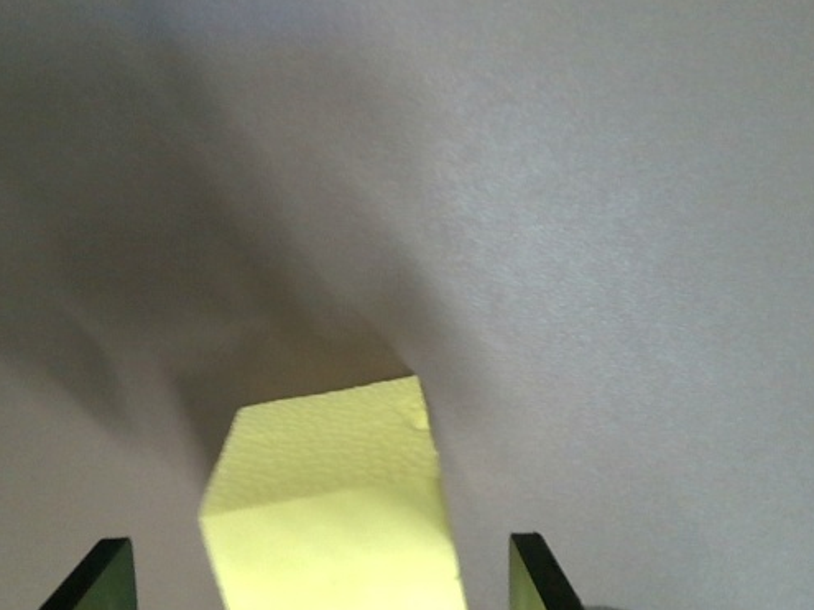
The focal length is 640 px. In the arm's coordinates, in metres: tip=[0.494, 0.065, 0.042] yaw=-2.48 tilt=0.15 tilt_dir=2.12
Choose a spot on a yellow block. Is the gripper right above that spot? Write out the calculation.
Yellow block: pixel (323, 510)
Going straight down, the gripper lands at: (323, 543)
Offset right in the image ≈ 0.002 m
Offset up in the image ≈ 0.017 m
Image right, in the arm's axes = (cos(yaw), sin(yaw)) = (cos(-2.48), sin(-2.48)) = (-0.789, -0.614)
Image up, in the arm's axes = (-sin(yaw), cos(yaw)) = (0.614, -0.789)
Move = offset right × image right + offset up × image up = 0.002 × (-0.789, -0.614) + 0.017 × (0.614, -0.789) = (0.009, -0.015) m
Target = tip + move = (0.494, 0.065) + (0.009, -0.015) = (0.503, 0.050) m
Distance to move = √(0.009² + (-0.015)²) = 0.017 m
Lined up (within 0.02 m)? 0.017 < 0.02, so yes
